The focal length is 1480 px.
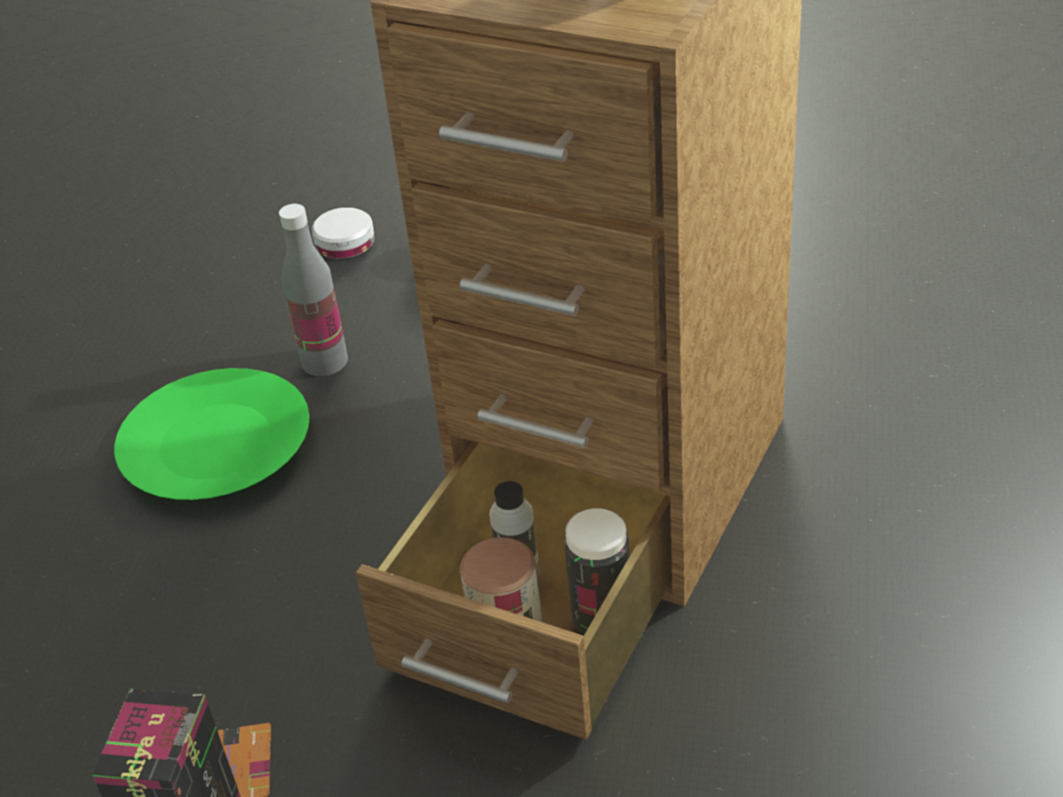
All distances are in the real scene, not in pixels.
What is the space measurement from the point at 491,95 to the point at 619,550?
1.518 ft

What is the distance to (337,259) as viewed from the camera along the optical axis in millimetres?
2080

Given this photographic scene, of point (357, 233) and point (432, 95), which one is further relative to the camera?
point (357, 233)

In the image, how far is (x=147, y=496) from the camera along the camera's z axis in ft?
5.718

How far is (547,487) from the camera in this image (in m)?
1.679

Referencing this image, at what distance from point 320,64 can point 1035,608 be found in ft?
5.101

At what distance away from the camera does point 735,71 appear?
1279mm

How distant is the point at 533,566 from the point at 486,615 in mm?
101

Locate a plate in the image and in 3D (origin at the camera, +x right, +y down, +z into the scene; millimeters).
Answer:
(212,433), at (-391, 43, 1813)

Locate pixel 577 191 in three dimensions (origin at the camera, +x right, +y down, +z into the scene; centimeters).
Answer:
(3.8, -17.5, 124.9)

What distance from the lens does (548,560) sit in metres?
1.593

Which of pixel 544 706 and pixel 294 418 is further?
pixel 294 418

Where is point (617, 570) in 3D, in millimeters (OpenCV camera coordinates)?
(84, 168, 1440)

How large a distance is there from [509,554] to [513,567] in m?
0.017

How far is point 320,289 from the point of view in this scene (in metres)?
1.807

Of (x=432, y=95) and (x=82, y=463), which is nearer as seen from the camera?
(x=432, y=95)

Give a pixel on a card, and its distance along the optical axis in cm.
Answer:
[249, 757], 144.7 cm

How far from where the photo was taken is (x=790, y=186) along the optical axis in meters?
1.537

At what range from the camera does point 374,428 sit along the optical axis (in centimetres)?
180.4
